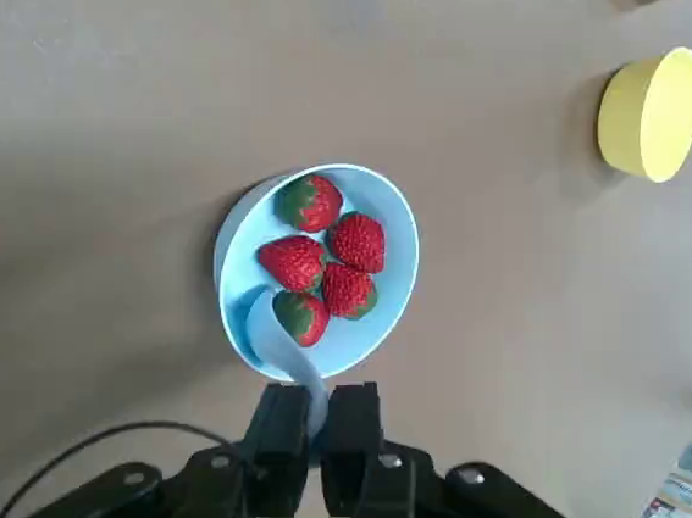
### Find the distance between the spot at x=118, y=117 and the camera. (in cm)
21.7 cm

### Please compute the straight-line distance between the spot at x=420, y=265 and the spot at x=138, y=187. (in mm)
202 mm

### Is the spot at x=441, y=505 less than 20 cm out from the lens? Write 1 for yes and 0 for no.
1

